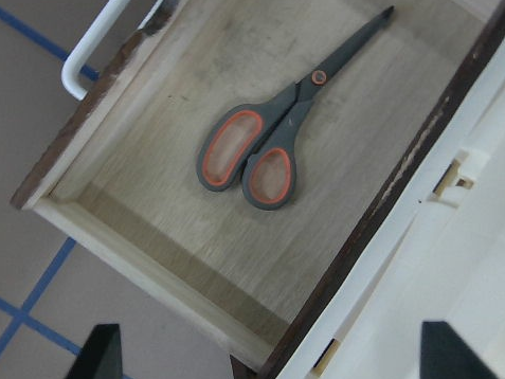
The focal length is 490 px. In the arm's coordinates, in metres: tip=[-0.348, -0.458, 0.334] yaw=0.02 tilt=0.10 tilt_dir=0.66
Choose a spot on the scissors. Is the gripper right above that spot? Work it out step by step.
Scissors: at (253, 134)
Where the gripper would land: (223, 217)
Error right in the picture ~ 0.023 m
Error up in the picture ~ 0.065 m
Picture right, in the arm's axes = (cos(yaw), sin(yaw)) = (cos(0.02), sin(0.02)) = (1.000, 0.020)
Picture up, in the arm's axes = (-sin(yaw), cos(yaw)) = (-0.020, 1.000)
Move = error right * picture right + error up * picture up = 0.023 * (1.000, 0.020) + 0.065 * (-0.020, 1.000) = (0.022, 0.065) m
Target = tip + move = (-0.348, -0.458) + (0.022, 0.065) = (-0.326, -0.393) m
Length of the move = sqrt(0.022**2 + 0.065**2) = 0.069 m
Lined up (within 0.02 m)? 0.069 >= 0.02, so no
